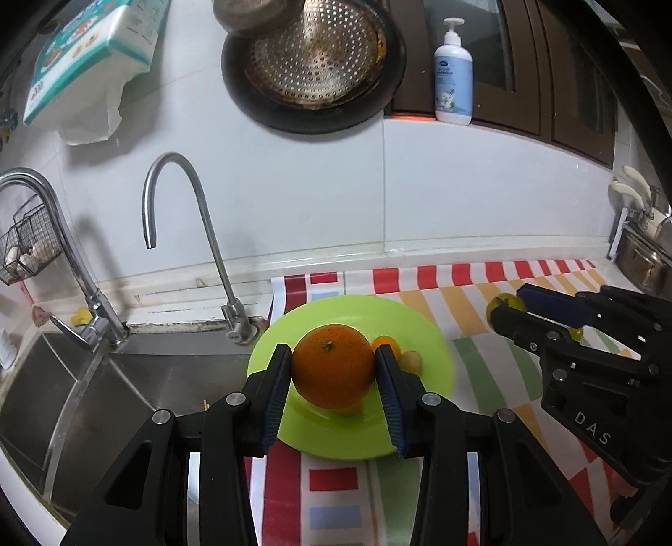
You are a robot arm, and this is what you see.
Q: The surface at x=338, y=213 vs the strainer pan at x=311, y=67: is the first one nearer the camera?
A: no
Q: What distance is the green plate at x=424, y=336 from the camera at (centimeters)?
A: 28.4cm
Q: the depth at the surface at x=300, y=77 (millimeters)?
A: 216mm
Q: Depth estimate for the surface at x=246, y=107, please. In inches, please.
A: 9.9in
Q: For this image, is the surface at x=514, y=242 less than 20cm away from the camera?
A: no
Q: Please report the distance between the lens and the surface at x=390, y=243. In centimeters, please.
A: 39.3cm
